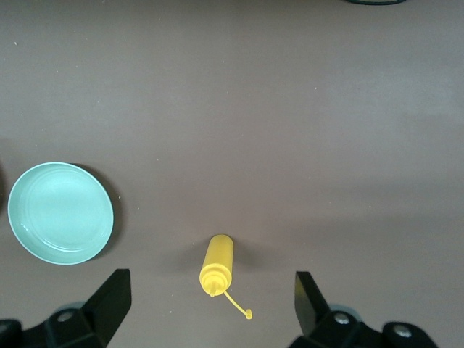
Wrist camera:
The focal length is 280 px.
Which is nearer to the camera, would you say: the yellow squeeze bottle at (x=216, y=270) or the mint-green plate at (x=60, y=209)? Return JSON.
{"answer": "yellow squeeze bottle"}
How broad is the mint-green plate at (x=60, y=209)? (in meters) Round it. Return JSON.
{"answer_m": 0.20}
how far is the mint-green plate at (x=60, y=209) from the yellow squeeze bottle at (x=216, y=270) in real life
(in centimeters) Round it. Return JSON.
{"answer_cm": 35}
